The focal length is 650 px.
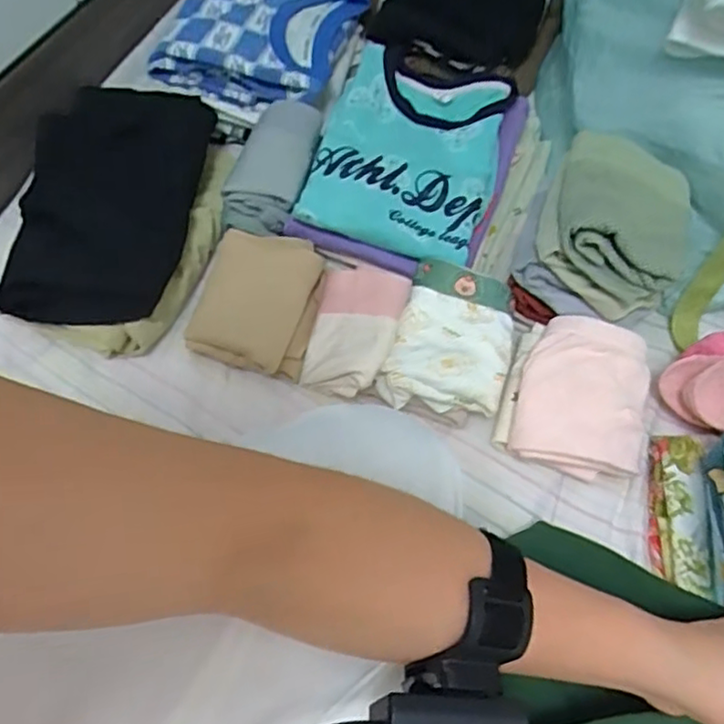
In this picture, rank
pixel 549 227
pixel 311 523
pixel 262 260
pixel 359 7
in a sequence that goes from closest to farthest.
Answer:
pixel 311 523 < pixel 549 227 < pixel 262 260 < pixel 359 7

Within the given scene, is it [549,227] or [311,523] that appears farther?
[549,227]

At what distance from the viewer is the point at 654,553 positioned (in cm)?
44.6

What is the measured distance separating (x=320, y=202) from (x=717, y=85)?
0.31 metres

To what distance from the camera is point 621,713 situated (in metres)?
0.36

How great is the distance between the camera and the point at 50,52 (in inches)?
22.87

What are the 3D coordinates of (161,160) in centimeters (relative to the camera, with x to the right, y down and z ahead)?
(-16.7, -16.8, 54.3)

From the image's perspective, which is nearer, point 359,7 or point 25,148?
point 25,148

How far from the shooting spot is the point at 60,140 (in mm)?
559

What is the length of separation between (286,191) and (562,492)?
329mm

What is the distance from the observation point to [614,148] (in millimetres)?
474

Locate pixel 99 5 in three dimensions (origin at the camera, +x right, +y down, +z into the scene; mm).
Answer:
(-240, -326, 597)

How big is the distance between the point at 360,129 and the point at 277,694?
1.445 ft

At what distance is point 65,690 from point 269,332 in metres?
0.28

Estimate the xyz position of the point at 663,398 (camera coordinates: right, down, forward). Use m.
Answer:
(0.222, 0.027, 0.481)

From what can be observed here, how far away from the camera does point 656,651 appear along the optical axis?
0.32m

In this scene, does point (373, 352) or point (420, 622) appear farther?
point (373, 352)

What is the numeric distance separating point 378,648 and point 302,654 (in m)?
0.05

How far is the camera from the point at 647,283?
0.46 meters

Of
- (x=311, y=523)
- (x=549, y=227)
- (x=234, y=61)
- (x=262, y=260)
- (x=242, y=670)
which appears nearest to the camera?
(x=311, y=523)

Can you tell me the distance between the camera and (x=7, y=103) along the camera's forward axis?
0.57 meters

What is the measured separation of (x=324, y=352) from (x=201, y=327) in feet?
0.33

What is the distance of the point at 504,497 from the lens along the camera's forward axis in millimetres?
476
